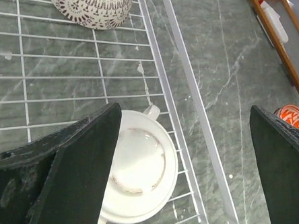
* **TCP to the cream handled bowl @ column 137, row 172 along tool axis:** 0.3 inches
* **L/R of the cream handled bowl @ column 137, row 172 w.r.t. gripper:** left
